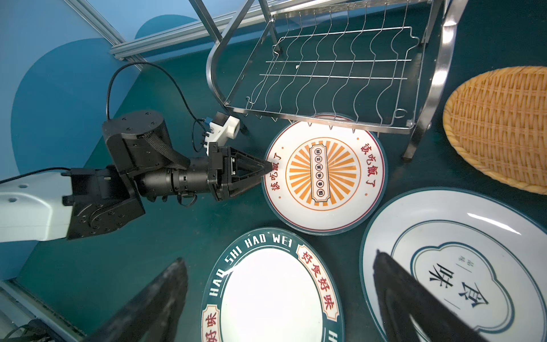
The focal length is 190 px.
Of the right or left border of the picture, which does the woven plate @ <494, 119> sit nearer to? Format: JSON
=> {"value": "right"}
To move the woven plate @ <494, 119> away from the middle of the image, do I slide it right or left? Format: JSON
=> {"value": "right"}
